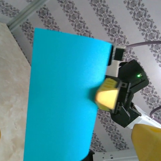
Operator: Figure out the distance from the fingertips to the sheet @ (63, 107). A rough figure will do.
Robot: Approx. 0.08 m
